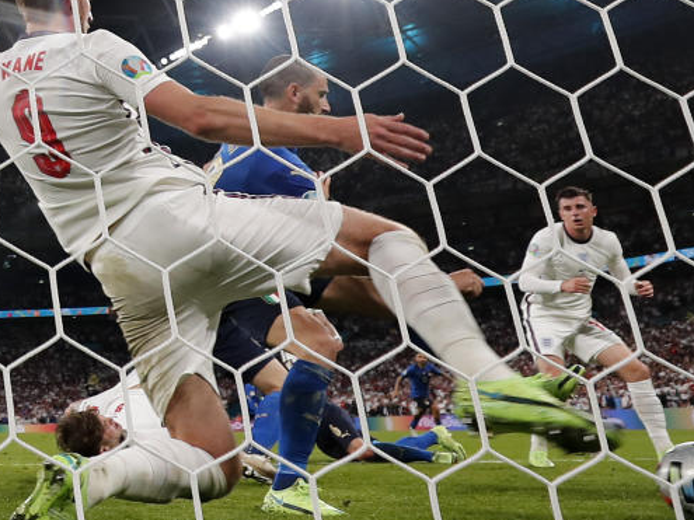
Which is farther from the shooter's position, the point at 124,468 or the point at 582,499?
the point at 582,499

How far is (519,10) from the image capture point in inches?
564

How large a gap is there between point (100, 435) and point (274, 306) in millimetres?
855

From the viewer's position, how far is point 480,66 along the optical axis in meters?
15.7

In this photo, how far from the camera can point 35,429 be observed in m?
14.5

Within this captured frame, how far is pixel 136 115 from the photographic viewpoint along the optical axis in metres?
1.95

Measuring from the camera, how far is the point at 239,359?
3.31 metres

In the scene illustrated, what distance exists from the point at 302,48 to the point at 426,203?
3638 mm

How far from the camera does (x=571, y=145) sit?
13400 mm

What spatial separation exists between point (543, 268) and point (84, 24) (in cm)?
289

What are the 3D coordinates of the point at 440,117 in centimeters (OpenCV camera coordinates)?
(183, -277, 1553)

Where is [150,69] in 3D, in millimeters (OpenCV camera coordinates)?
(-422, -413, 1769)

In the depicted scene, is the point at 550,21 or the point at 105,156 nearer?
the point at 105,156

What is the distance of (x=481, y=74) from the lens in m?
15.6

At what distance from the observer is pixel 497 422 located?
1.62m

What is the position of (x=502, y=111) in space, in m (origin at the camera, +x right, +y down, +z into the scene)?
(2.86, -2.73, 14.66)

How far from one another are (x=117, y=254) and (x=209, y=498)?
0.67 meters

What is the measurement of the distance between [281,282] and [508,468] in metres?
2.89

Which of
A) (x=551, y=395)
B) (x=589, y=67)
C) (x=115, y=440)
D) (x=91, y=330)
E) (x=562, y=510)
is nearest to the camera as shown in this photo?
(x=551, y=395)

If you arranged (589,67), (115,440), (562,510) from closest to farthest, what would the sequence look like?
(562,510)
(115,440)
(589,67)

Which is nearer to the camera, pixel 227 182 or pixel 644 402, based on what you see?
pixel 227 182

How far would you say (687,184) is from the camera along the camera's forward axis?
13260mm

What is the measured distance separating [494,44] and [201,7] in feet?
17.8
